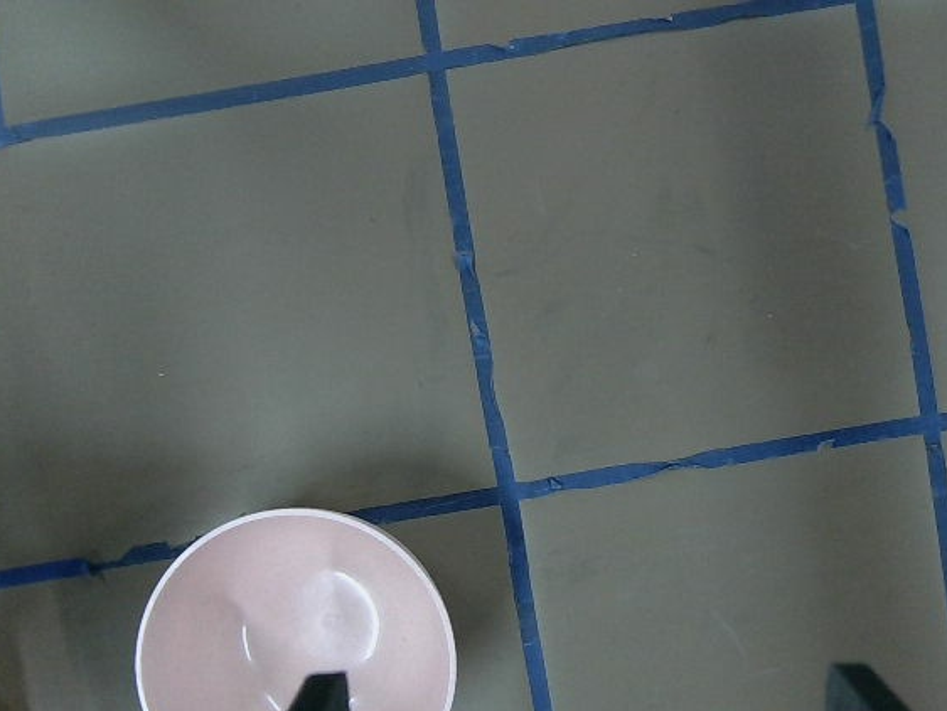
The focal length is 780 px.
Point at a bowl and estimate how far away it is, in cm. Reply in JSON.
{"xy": [290, 593], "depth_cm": 42.5}
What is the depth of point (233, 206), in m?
0.423
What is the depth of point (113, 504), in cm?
42.9
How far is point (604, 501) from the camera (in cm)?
43.0
